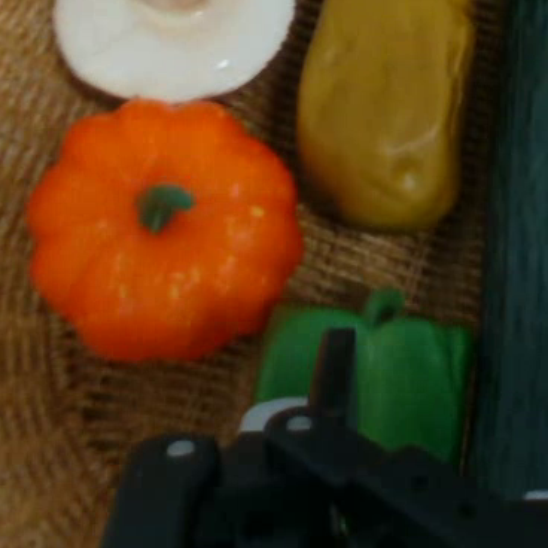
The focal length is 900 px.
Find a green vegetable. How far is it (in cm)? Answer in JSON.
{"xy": [413, 361], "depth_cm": 24.5}
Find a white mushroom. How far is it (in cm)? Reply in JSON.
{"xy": [174, 8], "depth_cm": 29.2}
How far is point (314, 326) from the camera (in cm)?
24.8
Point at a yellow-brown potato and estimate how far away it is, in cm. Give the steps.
Position in the image: (393, 45)
Edges: (302, 81), (463, 98)
Size in pixels = √((463 − 302)² + (98 − 81)²) = 162 px
True size ≈ 5.1 cm
Depth = focal length × true size ÷ size in pixels = 900 × 5.1 ÷ 162 = 28.3 cm
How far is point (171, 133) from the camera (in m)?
0.272
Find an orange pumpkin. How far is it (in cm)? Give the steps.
Position in the image: (164, 227)
Edges: (33, 233), (298, 225)
Size in pixels = √((298 − 33)² + (233 − 225)²) = 265 px
True size ≈ 7.8 cm
Depth = focal length × true size ÷ size in pixels = 900 × 7.8 ÷ 265 = 26.5 cm
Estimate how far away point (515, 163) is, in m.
0.275
